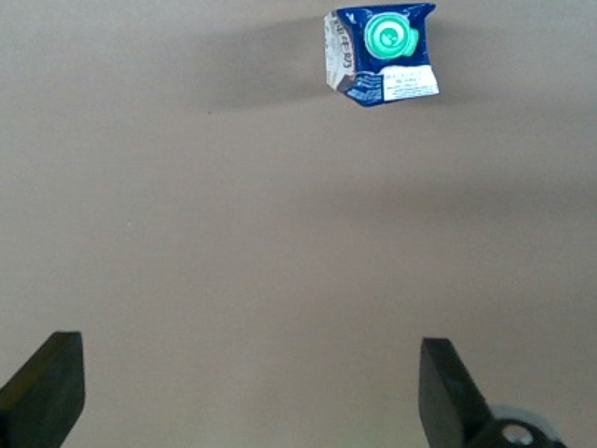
Compute the x-y correction (tool frame, no approach) needed to point the gripper at the green cap at (390, 34). Reply in plain English. -> 0.082 m right and 0.124 m up to line up with the green cap at (390, 34).
